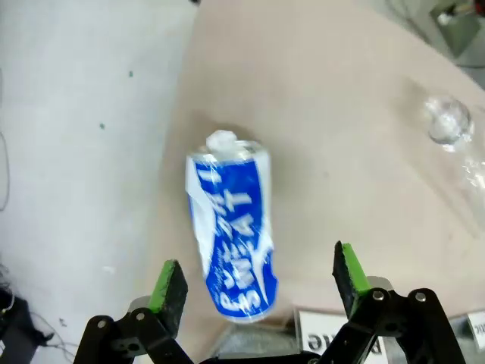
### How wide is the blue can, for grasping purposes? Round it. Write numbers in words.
Five centimetres.

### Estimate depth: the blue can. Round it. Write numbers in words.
Seventeen centimetres.

